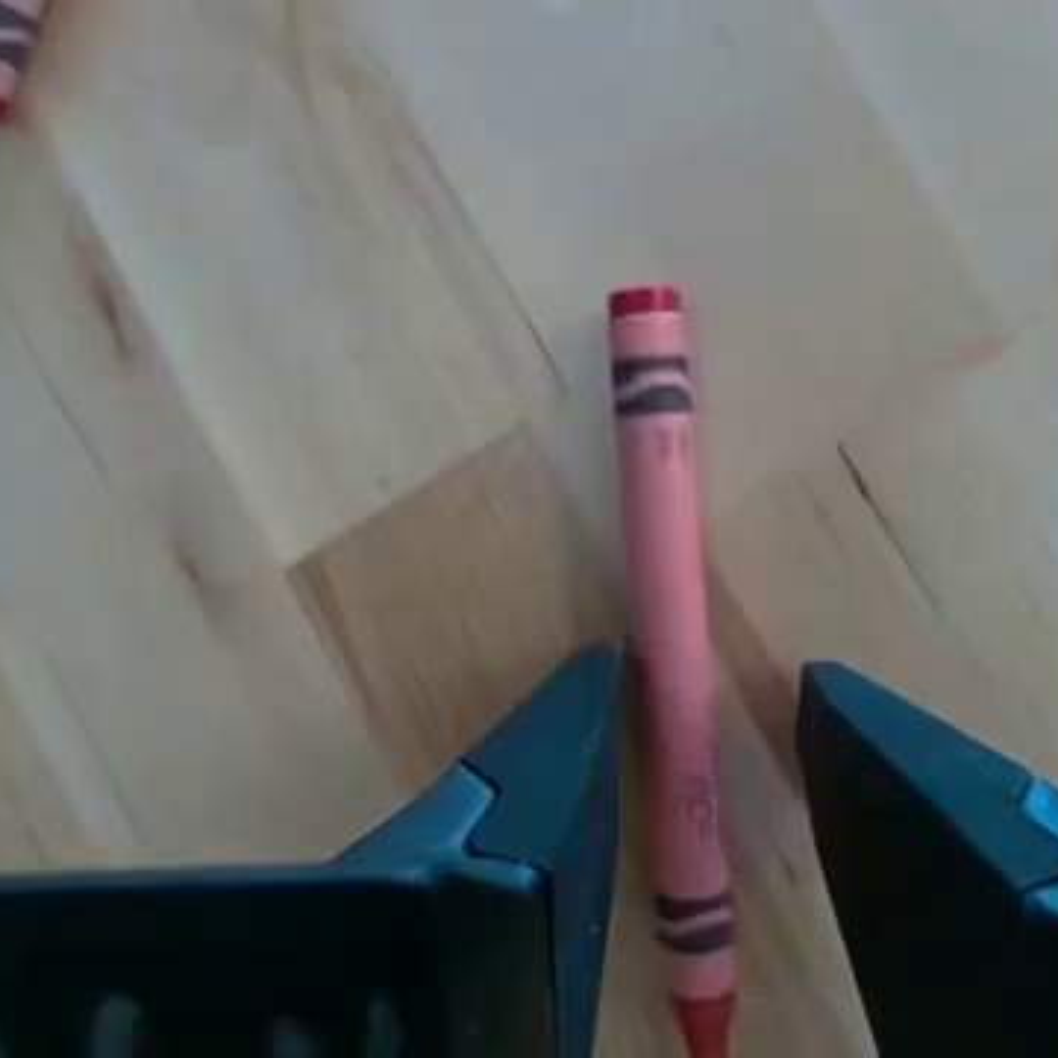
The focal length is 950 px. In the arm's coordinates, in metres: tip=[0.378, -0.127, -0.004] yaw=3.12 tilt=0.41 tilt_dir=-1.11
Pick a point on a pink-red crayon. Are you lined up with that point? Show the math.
Pink-red crayon: at (648, 327)
Spot straight below the gripper: (738, 687)
Error right in the image ≈ -0.009 m
Error up in the image ≈ 0.041 m
Image right, in the arm's axes = (cos(yaw), sin(yaw)) = (cos(3.12), sin(3.12)) = (-1.000, 0.022)
Image up, in the arm's axes = (-sin(yaw), cos(yaw)) = (-0.022, -1.000)
Move = error right × image right + error up × image up = -0.009 × (-1.000, 0.022) + 0.041 × (-0.022, -1.000) = (0.008, -0.041) m
Target = tip + move = (0.378, -0.127) + (0.008, -0.041) = (0.386, -0.168) m
Distance to move = √(0.008² + (-0.041)²) = 0.042 m
Lined up (within 0.02 m)? 0.042 ≥ 0.02, so no
